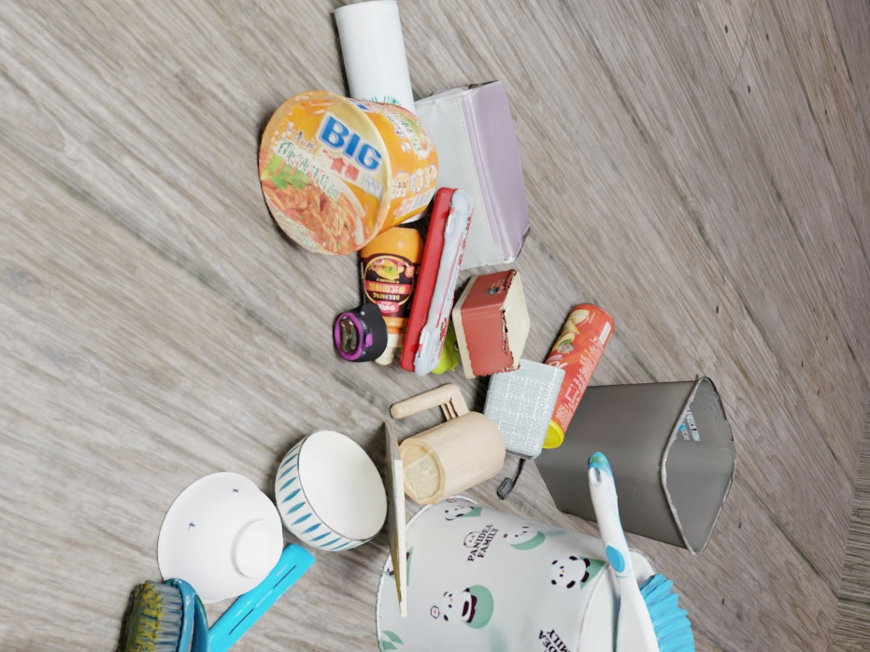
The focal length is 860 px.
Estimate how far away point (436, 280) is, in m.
0.887
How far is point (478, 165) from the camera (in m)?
0.955
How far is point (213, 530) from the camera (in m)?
0.731
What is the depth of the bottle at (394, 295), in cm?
92.1
